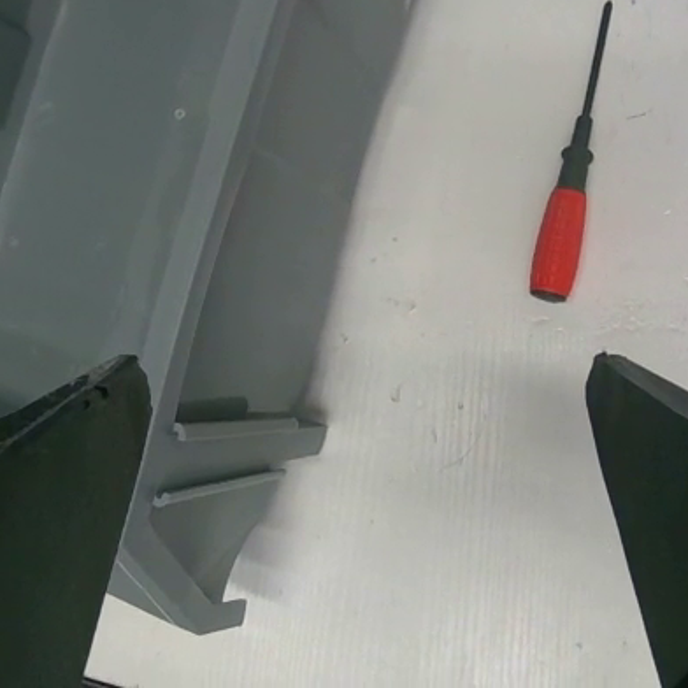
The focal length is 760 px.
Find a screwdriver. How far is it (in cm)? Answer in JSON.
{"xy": [564, 222], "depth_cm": 38.4}
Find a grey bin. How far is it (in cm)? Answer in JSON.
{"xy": [27, 178], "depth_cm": 51.0}
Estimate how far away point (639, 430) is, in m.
0.121
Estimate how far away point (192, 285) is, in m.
0.272
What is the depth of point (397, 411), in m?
0.413
